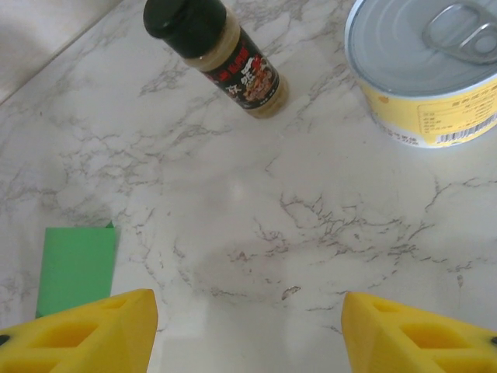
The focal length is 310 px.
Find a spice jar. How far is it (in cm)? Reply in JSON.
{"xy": [203, 30], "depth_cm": 15.8}
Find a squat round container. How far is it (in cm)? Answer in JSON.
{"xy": [422, 56], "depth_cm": 12.5}
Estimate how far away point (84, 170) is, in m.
0.35
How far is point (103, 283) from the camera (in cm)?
28.8
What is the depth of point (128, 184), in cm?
30.4
